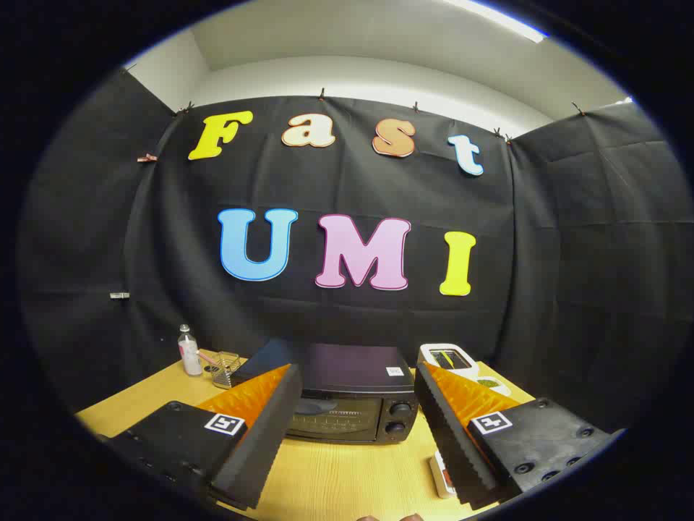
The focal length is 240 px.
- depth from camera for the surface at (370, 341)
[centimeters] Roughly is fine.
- I'd estimate 88 cm.
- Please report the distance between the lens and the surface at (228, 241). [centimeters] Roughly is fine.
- Roughly 84 cm from the viewpoint.
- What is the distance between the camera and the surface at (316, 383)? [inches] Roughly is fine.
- 13 in.
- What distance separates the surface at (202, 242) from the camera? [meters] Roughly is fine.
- I'd say 0.82 m.
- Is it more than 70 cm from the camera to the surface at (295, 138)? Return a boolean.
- True
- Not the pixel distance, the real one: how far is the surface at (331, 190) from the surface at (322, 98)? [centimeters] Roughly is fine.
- approx 62 cm
